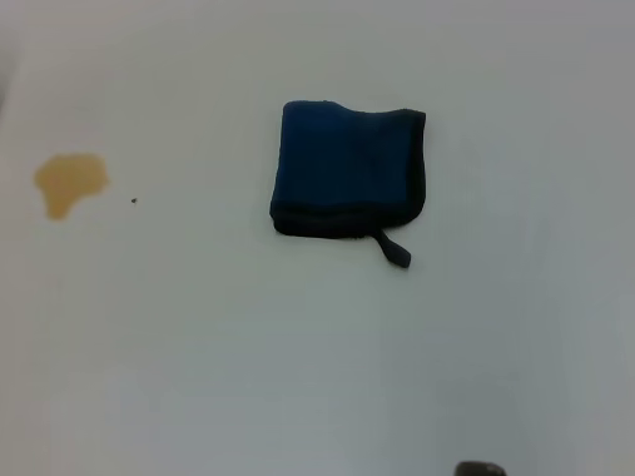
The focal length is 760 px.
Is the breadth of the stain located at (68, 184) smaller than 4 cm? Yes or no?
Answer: No
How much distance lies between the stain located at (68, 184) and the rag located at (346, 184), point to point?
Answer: Roughly 21.2 cm
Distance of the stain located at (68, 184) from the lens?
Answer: Roughly 58.2 cm
